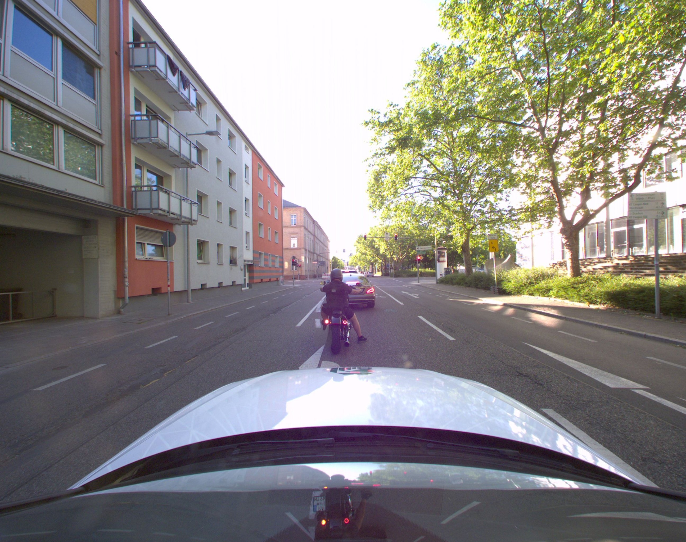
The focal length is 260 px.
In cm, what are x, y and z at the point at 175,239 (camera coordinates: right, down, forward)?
(-652, -111, 972)

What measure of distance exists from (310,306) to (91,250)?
800 centimetres

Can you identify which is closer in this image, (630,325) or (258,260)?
(630,325)

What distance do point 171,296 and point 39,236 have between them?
4.79 metres

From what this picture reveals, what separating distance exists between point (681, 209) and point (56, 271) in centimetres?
3356

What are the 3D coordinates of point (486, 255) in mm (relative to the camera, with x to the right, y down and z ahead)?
(28433, -2864, 52519)

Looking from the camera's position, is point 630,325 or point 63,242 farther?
point 63,242

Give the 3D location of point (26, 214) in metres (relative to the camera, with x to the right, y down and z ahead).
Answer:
(-9.19, -1.55, 7.35)

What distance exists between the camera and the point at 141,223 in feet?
34.3

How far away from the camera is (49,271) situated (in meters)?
9.08

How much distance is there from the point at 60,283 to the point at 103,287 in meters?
1.60

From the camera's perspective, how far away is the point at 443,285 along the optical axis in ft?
77.8

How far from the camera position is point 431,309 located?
391 inches

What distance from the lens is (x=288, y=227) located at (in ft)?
160

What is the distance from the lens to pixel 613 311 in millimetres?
8331

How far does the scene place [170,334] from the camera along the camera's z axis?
6881mm

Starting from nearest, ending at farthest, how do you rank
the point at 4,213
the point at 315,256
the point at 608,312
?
the point at 4,213, the point at 608,312, the point at 315,256

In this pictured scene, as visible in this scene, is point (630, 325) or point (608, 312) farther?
point (608, 312)

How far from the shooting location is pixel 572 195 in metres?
12.0

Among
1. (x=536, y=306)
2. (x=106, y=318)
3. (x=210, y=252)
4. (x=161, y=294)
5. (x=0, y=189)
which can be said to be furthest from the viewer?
(x=210, y=252)

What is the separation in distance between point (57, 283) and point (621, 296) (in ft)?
63.5

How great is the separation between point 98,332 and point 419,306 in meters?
10.8

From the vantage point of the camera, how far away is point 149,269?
10.9m
